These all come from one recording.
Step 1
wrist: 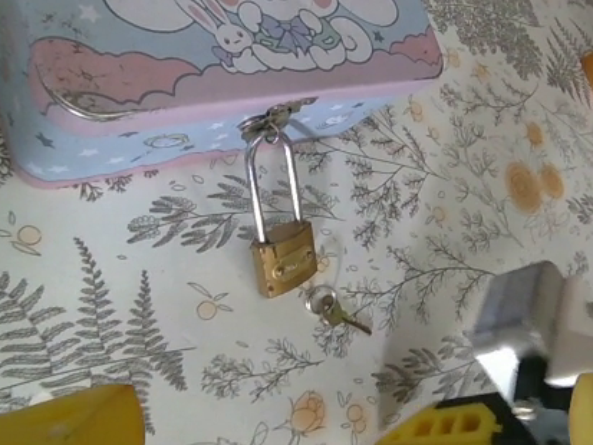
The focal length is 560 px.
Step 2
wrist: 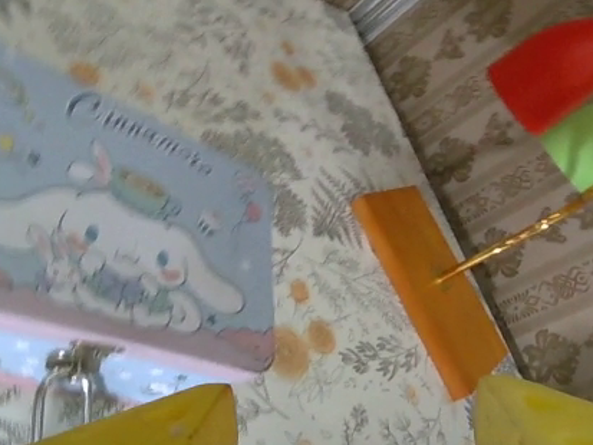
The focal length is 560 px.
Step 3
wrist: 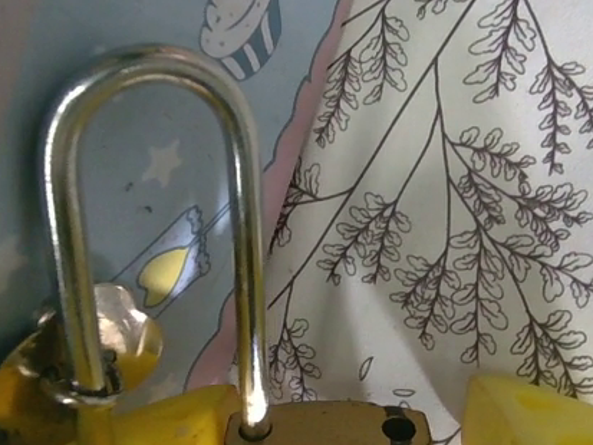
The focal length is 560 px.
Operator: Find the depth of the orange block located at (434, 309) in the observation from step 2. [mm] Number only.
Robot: 537
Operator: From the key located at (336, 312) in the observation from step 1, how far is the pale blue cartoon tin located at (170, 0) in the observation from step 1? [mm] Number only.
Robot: 160
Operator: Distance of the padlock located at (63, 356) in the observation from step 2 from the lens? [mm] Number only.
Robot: 247
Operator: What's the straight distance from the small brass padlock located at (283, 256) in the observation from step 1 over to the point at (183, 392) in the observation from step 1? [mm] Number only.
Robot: 68
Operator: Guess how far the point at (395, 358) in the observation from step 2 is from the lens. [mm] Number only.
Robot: 485
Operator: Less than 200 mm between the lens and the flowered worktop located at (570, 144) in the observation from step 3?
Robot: yes
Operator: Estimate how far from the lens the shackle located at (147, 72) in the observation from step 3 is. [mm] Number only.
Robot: 63
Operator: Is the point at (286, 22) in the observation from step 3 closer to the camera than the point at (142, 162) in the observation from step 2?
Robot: yes
